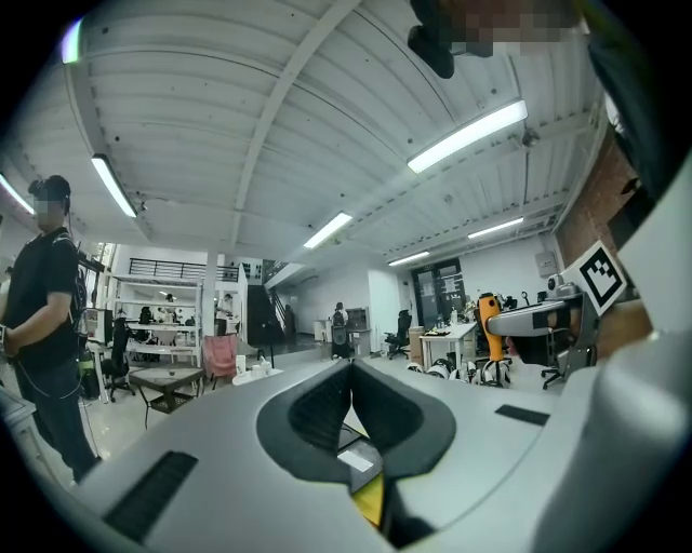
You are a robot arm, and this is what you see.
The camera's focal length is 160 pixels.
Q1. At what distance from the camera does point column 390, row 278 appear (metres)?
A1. Approx. 4.89 m

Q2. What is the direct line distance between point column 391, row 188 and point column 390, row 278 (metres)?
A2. Approx. 3.09 m

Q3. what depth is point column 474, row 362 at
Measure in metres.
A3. Approx. 2.41 m

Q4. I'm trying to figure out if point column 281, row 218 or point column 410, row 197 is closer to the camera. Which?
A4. Point column 410, row 197

